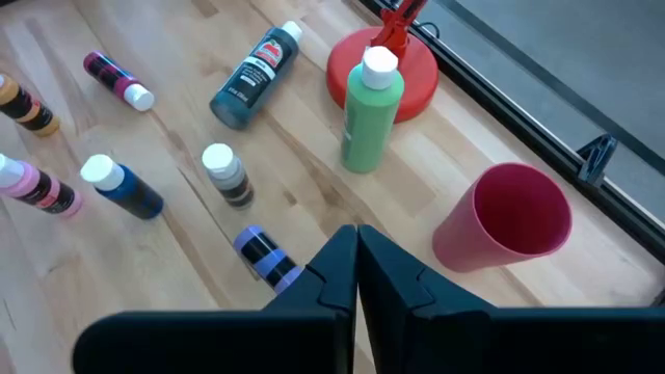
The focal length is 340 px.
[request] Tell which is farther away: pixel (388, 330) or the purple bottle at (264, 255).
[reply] the purple bottle at (264, 255)
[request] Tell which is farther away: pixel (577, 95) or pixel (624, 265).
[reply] pixel (577, 95)
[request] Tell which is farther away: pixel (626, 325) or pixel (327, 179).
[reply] pixel (327, 179)
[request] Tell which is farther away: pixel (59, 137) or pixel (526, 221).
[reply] pixel (59, 137)
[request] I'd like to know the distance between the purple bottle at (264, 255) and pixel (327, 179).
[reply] 12.0cm
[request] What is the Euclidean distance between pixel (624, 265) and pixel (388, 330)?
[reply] 42.8cm
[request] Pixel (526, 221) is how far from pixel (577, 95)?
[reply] 159.7cm
